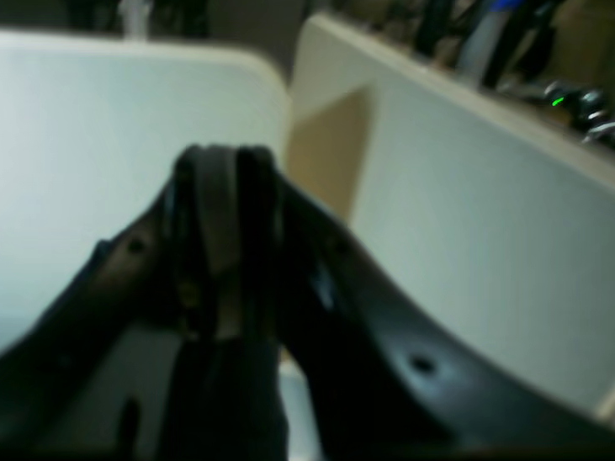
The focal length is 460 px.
Tell me the distance from the camera to pixel (7, 167). Tell me briefly. The depth is 45.1 centimeters.
How far are pixel (49, 44) and pixel (236, 62) from each other? Tell me briefly. Just about 18.2 centimeters.
Range to pixel (2, 94)? Tell me briefly. About 41.5 centimeters from the camera.
